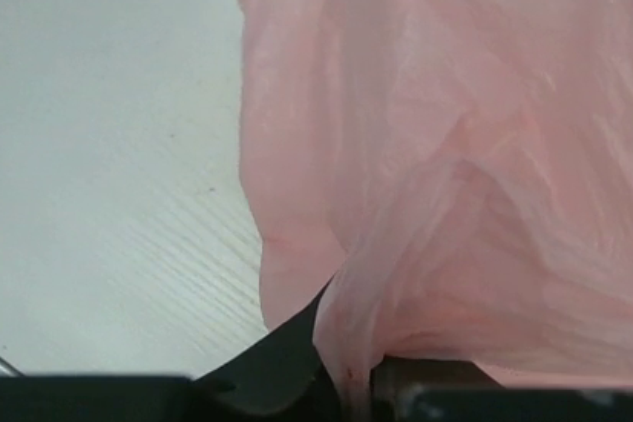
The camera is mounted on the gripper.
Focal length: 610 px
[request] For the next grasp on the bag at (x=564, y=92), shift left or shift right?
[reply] right
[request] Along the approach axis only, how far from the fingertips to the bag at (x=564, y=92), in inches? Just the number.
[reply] 4.6
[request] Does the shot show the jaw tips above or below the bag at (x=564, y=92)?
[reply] below
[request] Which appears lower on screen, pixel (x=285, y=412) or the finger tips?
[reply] pixel (x=285, y=412)
